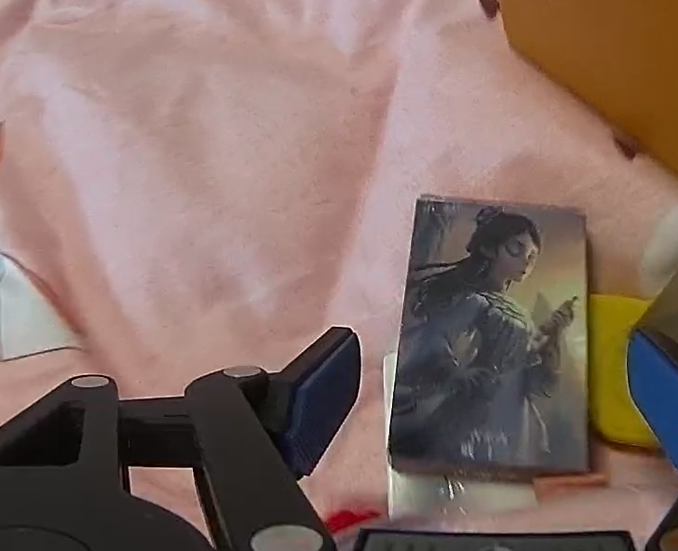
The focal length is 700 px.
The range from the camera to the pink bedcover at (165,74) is 297 mm.
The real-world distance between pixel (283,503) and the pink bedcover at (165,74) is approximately 260 mm.
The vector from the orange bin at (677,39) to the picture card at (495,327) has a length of 93 mm.
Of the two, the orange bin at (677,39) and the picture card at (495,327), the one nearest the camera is the orange bin.
